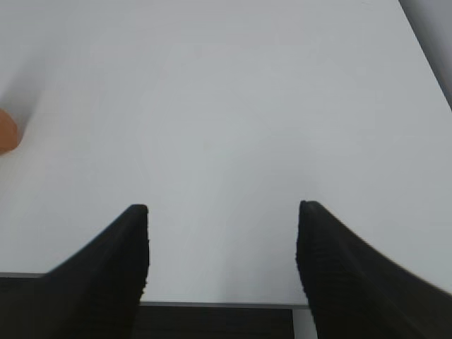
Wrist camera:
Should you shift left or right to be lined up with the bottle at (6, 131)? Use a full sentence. The side of the gripper that the bottle at (6, 131) is on is the left.
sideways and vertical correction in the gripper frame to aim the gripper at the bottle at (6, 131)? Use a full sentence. The sideways and vertical offset from the gripper's axis to the bottle at (6, 131) is 10 in to the left and 3 in down.
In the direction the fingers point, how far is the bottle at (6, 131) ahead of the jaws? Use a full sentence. Measured along the approach axis, the fingertips are short of the bottle at (6, 131) by 12 in.
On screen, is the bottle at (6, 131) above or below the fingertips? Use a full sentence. The bottle at (6, 131) appears above the fingertips in the camera image.
